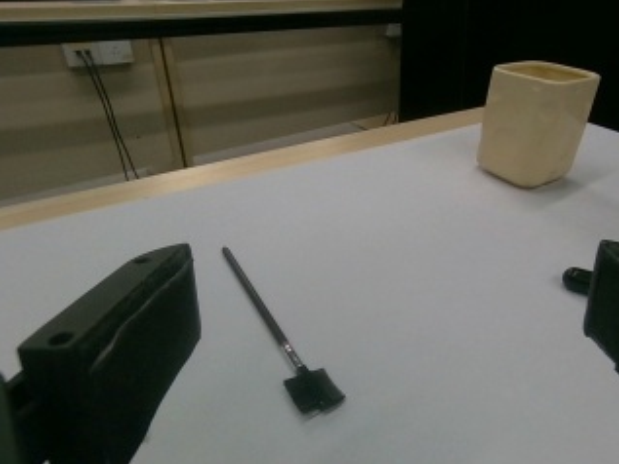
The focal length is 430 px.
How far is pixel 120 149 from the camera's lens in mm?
1417

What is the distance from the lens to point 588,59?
3.254 feet

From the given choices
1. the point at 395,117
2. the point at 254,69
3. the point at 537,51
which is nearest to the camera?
the point at 537,51

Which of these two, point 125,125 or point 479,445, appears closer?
point 479,445

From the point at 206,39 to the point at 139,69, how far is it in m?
0.23

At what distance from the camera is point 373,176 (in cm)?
44.6

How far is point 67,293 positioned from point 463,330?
0.26m

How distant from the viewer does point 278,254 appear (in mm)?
333

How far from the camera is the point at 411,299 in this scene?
28.5 centimetres

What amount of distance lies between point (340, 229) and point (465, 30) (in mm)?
1267

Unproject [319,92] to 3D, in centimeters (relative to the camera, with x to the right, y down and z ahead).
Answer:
(4.3, -55.8, 169.9)

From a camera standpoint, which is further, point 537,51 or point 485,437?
point 537,51

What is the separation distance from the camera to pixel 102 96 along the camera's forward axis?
1323 millimetres

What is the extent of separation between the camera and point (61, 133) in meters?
1.32

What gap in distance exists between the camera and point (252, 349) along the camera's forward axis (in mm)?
253

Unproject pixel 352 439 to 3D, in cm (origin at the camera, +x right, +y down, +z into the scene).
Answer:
(2.1, 10.0, 20.3)

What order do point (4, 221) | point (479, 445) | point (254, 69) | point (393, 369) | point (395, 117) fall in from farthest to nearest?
point (395, 117) → point (254, 69) → point (4, 221) → point (393, 369) → point (479, 445)

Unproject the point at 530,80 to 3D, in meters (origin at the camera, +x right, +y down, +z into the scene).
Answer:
(0.200, -0.138, 0.366)

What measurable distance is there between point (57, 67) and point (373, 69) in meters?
1.13

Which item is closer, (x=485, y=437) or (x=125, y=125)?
(x=485, y=437)

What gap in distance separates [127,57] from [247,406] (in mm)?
1340

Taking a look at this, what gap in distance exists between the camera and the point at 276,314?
0.909 ft

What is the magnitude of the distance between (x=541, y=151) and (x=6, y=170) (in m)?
1.42
